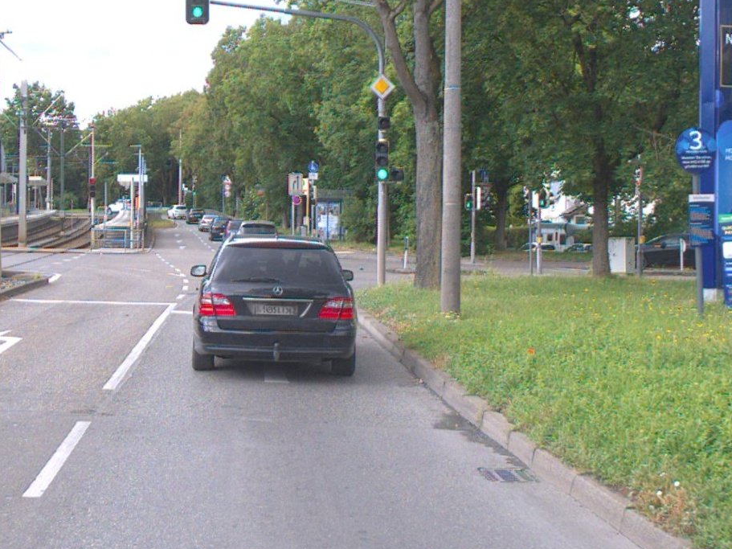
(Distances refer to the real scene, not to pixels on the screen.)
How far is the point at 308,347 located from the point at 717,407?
17.3 feet

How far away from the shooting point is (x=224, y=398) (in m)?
12.0

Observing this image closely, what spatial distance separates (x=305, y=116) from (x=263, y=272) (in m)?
65.0

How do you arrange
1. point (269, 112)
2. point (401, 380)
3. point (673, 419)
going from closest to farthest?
1. point (673, 419)
2. point (401, 380)
3. point (269, 112)

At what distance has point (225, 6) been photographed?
91.3 ft

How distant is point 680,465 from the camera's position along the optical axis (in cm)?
730

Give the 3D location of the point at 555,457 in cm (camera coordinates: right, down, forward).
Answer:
(126, 116, 884)

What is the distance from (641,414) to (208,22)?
66.6 ft

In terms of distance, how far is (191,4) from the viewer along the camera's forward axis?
27424 millimetres

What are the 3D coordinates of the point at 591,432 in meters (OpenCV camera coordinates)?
(1.49, 1.00, 8.81)

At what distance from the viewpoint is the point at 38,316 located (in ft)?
67.9

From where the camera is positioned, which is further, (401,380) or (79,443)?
(401,380)

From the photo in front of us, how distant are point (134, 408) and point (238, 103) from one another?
6640 centimetres

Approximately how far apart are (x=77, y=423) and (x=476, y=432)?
128 inches

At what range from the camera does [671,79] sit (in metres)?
26.9

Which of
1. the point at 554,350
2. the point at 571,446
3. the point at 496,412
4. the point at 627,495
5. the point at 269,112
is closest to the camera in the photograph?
the point at 627,495

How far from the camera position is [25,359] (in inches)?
569

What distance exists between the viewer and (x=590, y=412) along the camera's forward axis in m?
9.41

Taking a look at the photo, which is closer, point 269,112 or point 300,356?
point 300,356

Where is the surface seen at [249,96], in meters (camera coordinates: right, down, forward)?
(-6.89, -10.06, 76.37)

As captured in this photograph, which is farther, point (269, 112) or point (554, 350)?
point (269, 112)

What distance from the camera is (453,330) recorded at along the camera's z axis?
53.0 ft

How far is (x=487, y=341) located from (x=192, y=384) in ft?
11.9
